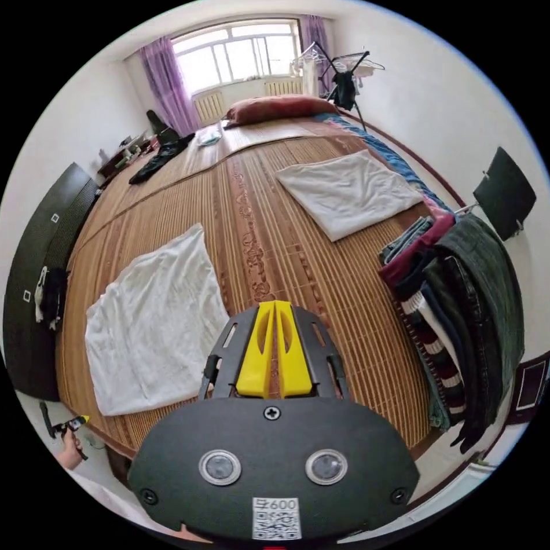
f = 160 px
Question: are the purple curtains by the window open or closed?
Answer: pulled open

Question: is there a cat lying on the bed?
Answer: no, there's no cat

Question: depth from camera for the spot seen at [150, 325]
Use a full sentence.
Answer: The spot seen at [150, 325] lies at roughly 33.0cm from the camera.

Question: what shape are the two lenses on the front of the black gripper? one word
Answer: round

